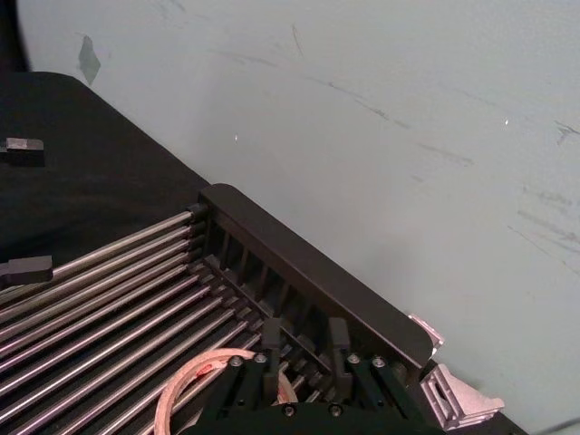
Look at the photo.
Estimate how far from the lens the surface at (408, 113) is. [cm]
about 28.2 centimeters
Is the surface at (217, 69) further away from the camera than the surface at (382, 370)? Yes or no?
yes
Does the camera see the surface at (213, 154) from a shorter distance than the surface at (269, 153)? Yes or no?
no
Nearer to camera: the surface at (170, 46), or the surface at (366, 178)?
the surface at (366, 178)
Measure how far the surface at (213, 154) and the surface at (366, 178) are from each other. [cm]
about 21.6 centimeters
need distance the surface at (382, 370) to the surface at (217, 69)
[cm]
about 36.1 centimeters
